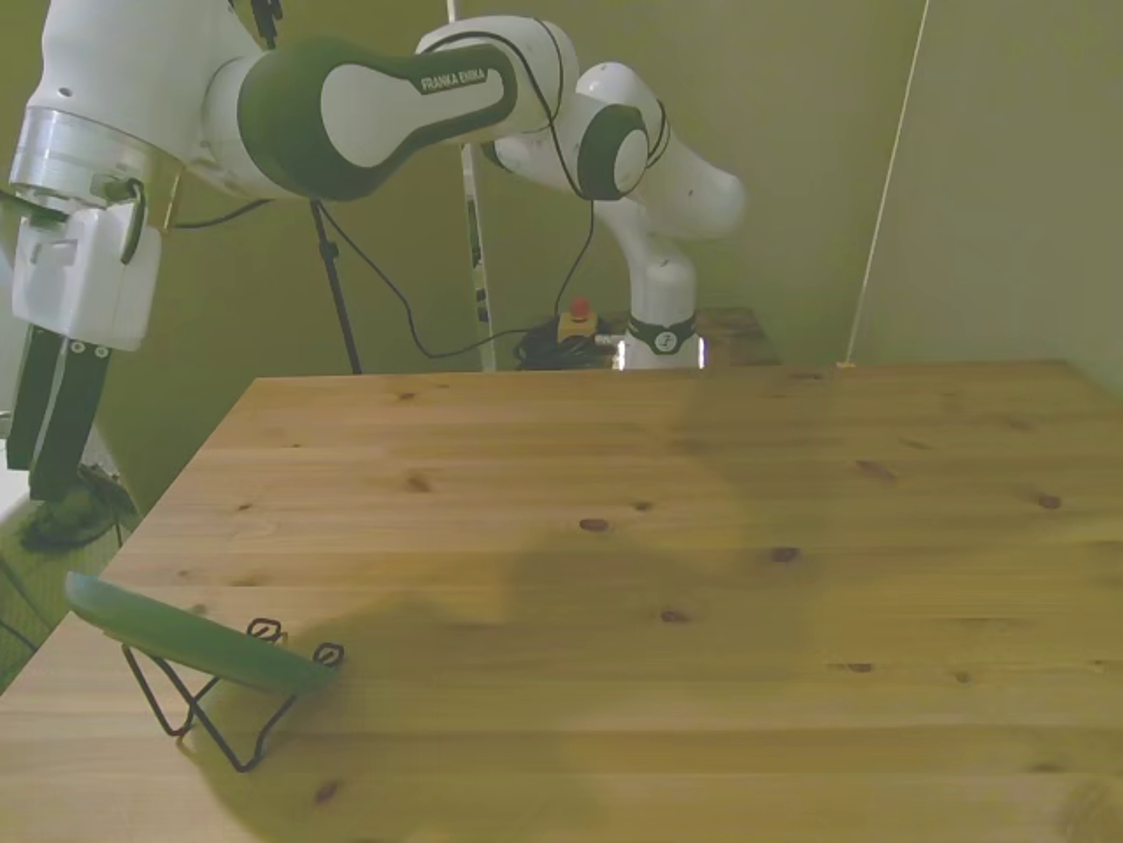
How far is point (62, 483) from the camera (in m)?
0.410
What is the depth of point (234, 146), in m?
0.451
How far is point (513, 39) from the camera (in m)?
0.632
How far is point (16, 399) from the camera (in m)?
0.459
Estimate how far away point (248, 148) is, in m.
0.443
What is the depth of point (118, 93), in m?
0.404
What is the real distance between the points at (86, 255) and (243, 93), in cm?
14.6
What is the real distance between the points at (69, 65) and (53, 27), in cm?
2.5
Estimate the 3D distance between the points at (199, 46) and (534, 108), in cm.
32.9
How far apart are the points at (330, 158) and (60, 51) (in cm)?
15.7
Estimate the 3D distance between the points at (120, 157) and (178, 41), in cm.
8.1
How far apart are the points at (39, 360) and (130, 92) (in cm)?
19.0
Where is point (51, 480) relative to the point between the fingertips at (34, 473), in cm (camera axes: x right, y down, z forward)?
3.6, 0.2, -3.3
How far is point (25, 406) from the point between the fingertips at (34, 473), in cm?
5.4
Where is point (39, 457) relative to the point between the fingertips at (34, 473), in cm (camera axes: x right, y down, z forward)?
3.5, -1.2, -4.1
